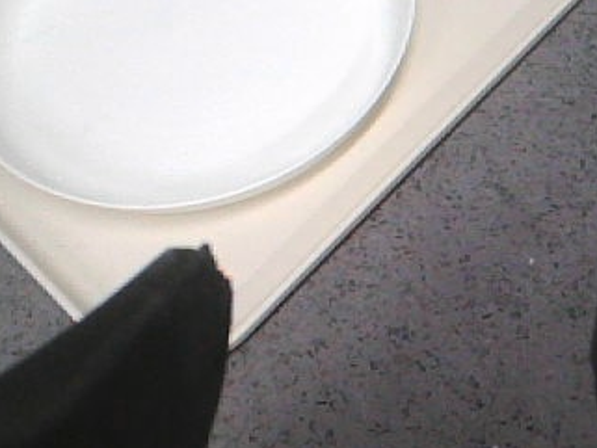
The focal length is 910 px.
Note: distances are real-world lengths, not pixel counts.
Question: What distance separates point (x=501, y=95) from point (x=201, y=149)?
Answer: Around 11.8 cm.

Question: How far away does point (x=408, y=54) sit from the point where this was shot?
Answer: 36.3 cm or so.

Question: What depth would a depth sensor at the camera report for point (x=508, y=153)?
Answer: Point (x=508, y=153) sits about 33.8 cm away.

